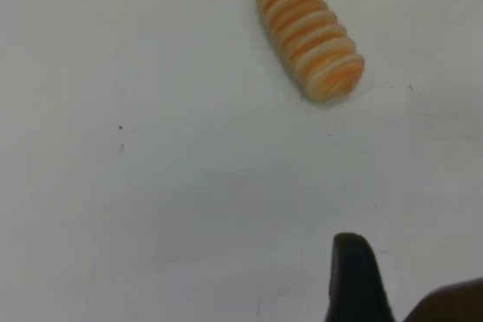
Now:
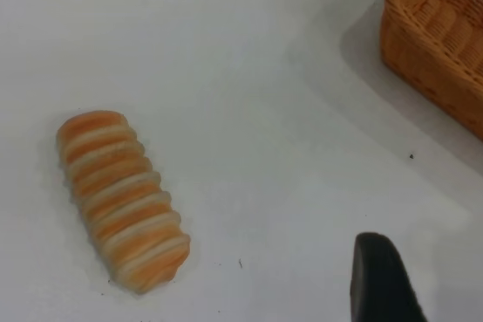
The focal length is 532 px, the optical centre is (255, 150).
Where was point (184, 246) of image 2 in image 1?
[359, 63]
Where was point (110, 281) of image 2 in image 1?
[301, 98]
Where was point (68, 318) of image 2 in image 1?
[272, 122]
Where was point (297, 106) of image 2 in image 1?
out of view
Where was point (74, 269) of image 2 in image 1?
[274, 91]
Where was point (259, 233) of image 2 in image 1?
[426, 64]
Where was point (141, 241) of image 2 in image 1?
[323, 57]
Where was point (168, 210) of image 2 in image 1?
[344, 36]
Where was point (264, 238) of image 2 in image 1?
[431, 67]
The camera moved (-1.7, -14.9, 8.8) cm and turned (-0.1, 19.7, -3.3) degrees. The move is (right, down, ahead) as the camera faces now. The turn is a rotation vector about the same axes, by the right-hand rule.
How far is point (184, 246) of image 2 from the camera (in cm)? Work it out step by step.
Same point in image 1: (359, 63)
Lens distortion: small
Corrected for the turn = (359, 63) rotated by (0.1, -19.7, 3.3) degrees = (179, 64)
Shift in y = 64 - 246 = -182 px
Pixels from centre = 64 - 150 = -86 px
Depth = (focal length · move down - pixels from centre · move ahead) / shift = (532 · (-14.9) - (-86) · 8.8) / (-182) = (-7926.8 - (-756.8)) / (-182) = -7170 / (-182) = 39.4 cm
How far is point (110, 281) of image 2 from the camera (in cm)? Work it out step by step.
Same point in image 1: (301, 98)
Lens distortion: small
Corrected for the turn = (301, 98) rotated by (0.1, -19.7, 3.3) degrees = (118, 93)
Shift in y = 93 - 281 = -188 px
Pixels from centre = 93 - 150 = -57 px
Depth = (focal length · move down - pixels from centre · move ahead) / shift = (532 · (-14.9) - (-57) · 8.8) / (-188) = (-7926.8 - (-501.6)) / (-188) = -7425.2 / (-188) = 39.5 cm
